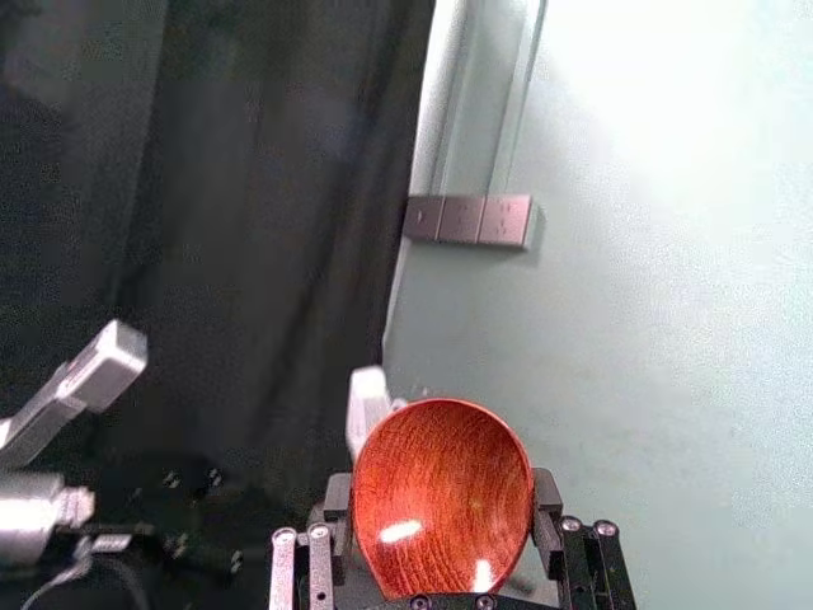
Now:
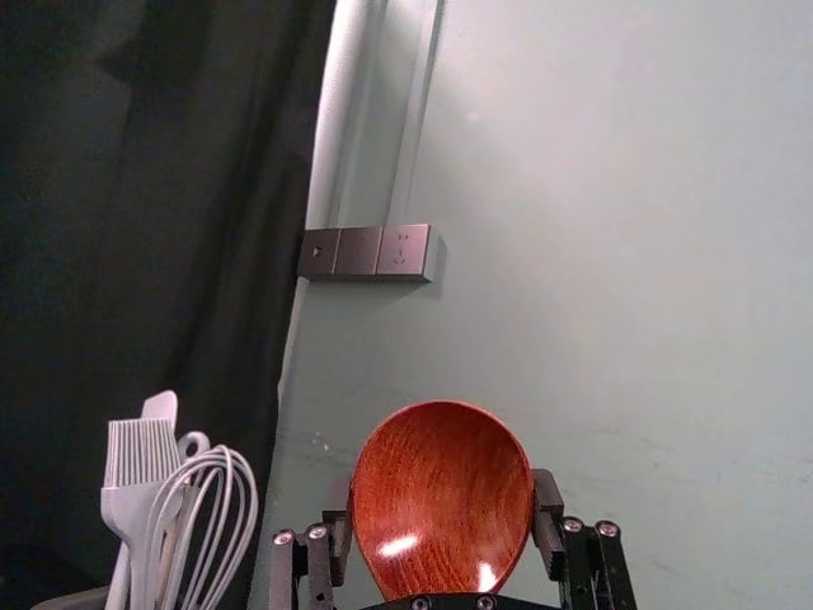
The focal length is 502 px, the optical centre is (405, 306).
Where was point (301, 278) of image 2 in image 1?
[405, 239]
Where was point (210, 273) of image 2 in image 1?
[328, 235]
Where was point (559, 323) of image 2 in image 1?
[651, 298]
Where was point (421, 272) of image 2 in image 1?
[521, 243]
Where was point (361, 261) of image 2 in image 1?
[464, 229]
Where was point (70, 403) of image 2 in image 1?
[222, 345]
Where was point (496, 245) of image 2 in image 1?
[594, 220]
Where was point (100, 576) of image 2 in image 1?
[245, 482]
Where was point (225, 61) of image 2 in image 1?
[343, 35]
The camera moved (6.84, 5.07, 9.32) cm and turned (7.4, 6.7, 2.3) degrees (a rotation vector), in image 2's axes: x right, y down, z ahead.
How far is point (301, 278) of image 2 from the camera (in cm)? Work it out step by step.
In image 1: (405, 239)
Lens distortion: small
Without the rotation = (405, 239) rotated by (-7.4, -6.7, -2.3) degrees = (345, 305)
Disparity in x = 345 - 301 = 44 px
Pixels from centre = 345 - 405 = -60 px
Depth = (focal length * move right - pixels from centre * move ahead) / disparity = (502 * 6.84 - (-60) * 9.32) / 44 = (3433.68 - (-559.2)) / 44 = 3992.88 / 44 = 90.7 cm
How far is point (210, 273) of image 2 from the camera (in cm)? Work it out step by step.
In image 1: (328, 235)
Lens distortion: small
Without the rotation = (328, 235) rotated by (-7.4, -6.7, -2.3) degrees = (266, 304)
Disparity in x = 266 - 210 = 56 px
Pixels from centre = 266 - 405 = -139 px
Depth = (focal length * move right - pixels from centre * move ahead) / disparity = (502 * 6.84 - (-139) * 9.32) / 56 = (3433.68 - (-1295.48)) / 56 = 4729.16 / 56 = 84.4 cm
